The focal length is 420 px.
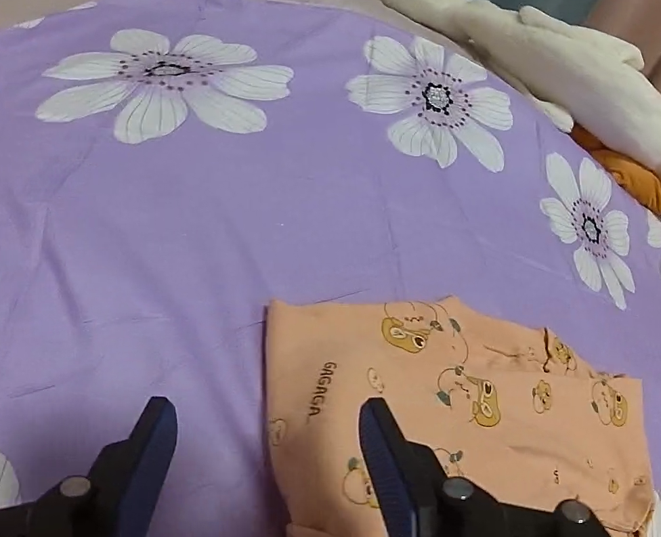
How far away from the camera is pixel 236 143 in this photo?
316mm

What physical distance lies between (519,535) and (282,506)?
12.5 cm

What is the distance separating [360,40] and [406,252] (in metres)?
0.33

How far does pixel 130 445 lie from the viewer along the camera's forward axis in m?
0.08

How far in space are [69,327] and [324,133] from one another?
288 millimetres

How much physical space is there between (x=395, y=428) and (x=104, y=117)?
30.6 cm

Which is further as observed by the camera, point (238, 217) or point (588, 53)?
point (588, 53)

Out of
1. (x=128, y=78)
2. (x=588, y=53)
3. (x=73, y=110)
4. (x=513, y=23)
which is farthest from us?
(x=513, y=23)

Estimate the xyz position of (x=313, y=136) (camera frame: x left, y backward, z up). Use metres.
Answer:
(0.014, -0.369, 0.121)

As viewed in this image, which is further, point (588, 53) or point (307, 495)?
point (588, 53)

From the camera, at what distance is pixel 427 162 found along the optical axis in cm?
42.0

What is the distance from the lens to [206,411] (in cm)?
17.7

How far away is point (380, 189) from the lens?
1.164 feet

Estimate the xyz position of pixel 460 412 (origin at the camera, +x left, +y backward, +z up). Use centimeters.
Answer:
(-7.8, -22.5, -8.1)

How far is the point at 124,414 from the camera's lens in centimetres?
15.9

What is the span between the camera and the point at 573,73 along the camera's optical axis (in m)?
0.54

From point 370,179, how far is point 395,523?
312mm

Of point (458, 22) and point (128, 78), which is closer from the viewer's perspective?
point (128, 78)

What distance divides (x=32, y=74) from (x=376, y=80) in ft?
1.25

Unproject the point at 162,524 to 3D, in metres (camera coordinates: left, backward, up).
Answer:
(0.066, -0.136, -0.104)

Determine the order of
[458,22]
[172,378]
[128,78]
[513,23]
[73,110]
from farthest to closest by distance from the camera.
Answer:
1. [458,22]
2. [513,23]
3. [128,78]
4. [73,110]
5. [172,378]

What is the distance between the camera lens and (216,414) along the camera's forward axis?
17.8cm

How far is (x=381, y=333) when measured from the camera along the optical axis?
246 mm
